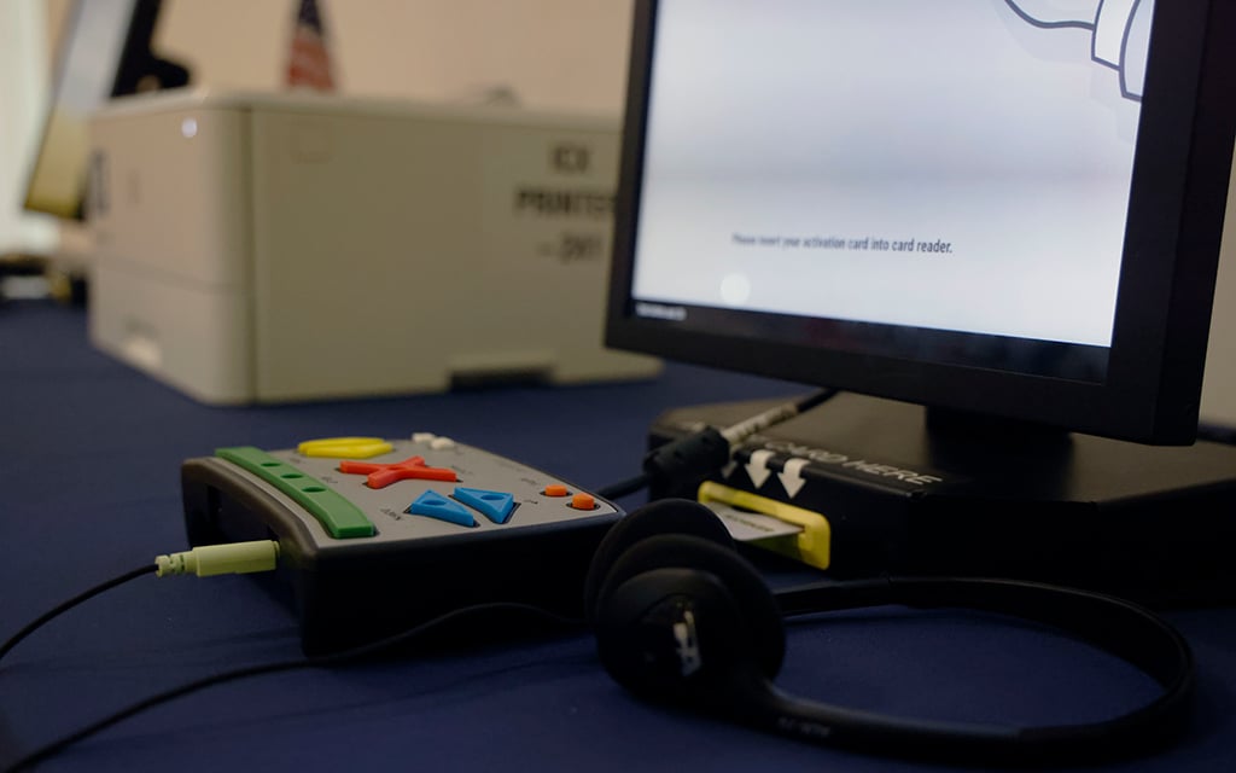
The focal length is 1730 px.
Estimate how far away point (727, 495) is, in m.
0.661
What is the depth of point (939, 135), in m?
0.626
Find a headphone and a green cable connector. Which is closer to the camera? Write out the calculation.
Headphone: at (738, 643), depth ≈ 47.8 cm
Green cable connector: at (220, 559), depth ≈ 54.6 cm
Compare the depths: 47.8 < 54.6
Answer: headphone
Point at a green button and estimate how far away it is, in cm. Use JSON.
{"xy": [303, 492], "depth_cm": 55.6}
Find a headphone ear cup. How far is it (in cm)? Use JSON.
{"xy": [686, 619], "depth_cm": 47.5}
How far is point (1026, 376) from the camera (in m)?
0.573
